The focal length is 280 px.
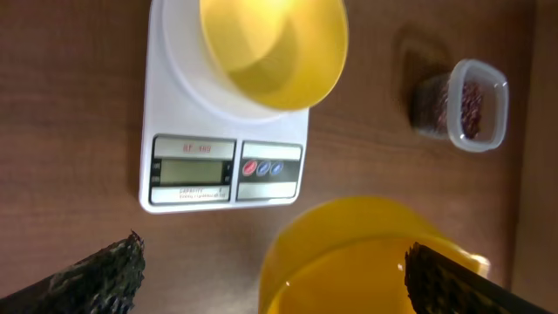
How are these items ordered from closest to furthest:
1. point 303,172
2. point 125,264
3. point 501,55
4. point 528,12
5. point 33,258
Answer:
point 125,264 < point 33,258 < point 303,172 < point 501,55 < point 528,12

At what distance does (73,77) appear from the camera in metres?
0.20

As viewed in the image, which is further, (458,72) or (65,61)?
(458,72)

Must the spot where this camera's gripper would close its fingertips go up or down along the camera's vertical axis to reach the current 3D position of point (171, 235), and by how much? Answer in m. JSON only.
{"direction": "down", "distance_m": 0.034}

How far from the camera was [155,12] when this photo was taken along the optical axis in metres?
0.20

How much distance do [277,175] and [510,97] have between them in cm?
66.8

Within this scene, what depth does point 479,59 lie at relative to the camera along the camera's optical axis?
1.802ft

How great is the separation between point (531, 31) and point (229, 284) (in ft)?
2.97

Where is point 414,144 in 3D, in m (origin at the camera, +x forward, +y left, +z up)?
(0.438, -0.210, 0.021)

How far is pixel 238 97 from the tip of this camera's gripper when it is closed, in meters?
0.16

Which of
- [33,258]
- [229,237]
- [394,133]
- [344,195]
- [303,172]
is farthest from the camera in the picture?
[394,133]

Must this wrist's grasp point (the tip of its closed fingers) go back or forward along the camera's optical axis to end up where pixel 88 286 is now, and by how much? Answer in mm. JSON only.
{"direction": "back", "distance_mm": 27}

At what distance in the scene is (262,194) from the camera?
0.893 feet

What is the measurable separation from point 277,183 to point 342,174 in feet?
0.35

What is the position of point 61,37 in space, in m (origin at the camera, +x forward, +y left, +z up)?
(0.195, 0.152, 0.083)

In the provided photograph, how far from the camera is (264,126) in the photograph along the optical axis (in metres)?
0.26

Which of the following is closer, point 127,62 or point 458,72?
point 127,62

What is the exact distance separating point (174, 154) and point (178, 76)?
0.196 feet

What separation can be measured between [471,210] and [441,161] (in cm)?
16.0

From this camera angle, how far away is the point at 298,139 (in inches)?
11.18

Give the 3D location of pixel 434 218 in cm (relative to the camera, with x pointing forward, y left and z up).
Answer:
(48.2, -26.6, -10.4)

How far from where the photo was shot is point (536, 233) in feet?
2.22

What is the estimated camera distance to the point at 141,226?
0.752ft

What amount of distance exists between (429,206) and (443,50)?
0.863ft

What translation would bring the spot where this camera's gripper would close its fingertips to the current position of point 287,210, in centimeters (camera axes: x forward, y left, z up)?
(21.4, -0.9, -2.4)

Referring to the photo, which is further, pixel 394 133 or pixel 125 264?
pixel 394 133

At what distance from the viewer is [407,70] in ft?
1.37
